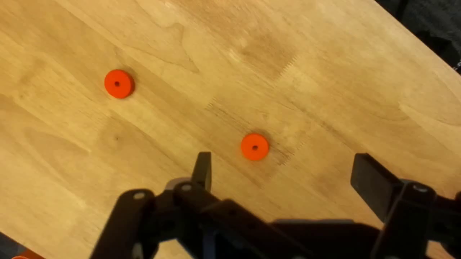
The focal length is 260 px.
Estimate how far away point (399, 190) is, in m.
0.119
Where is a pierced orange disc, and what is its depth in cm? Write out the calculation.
Position in the image: (255, 144)
Opposite edges: (241, 146), (268, 146)
Size in the image = 268 - 241 = 27 px
Real size: about 3.7 cm
Distance = focal length * real size / size in the image = 260 * 3.7 / 27 = 35.6 cm
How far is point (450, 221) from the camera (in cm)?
11.1
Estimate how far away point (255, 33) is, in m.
0.321
